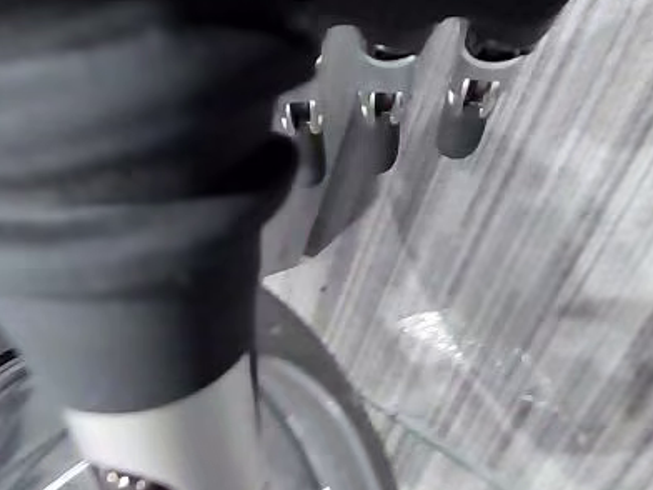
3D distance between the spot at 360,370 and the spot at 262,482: 67.6cm
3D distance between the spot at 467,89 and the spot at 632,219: 47.9cm
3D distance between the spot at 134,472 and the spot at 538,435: 67.0cm
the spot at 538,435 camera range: 63.6cm
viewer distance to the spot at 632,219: 53.4cm
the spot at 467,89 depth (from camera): 14.9cm
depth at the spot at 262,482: 8.2cm
